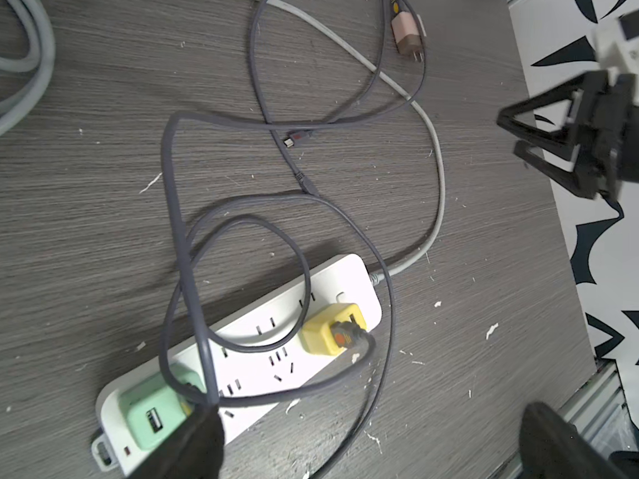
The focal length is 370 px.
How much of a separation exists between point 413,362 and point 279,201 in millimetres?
230

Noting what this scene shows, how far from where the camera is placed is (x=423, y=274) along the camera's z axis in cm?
45.6

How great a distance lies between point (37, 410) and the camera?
0.858ft

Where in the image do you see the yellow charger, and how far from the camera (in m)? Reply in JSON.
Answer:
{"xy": [333, 330], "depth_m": 0.284}

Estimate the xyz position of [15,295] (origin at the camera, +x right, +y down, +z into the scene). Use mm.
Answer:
(-189, 32, 263)

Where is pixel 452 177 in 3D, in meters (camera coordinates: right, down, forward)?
(0.194, -0.085, 0.515)

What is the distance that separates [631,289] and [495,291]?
0.346 meters

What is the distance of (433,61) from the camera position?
1.749ft

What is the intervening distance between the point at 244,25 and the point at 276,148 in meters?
0.122

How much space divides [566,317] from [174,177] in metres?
0.659

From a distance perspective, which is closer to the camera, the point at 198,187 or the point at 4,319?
the point at 4,319

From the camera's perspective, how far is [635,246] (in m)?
0.622

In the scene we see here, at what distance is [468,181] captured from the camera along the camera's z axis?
53.4 centimetres

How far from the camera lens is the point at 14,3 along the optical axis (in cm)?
27.7

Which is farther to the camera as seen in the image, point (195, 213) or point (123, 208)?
point (195, 213)

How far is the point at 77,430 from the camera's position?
0.884 ft

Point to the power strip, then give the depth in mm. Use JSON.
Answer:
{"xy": [249, 372], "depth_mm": 299}

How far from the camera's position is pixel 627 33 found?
10.54 inches
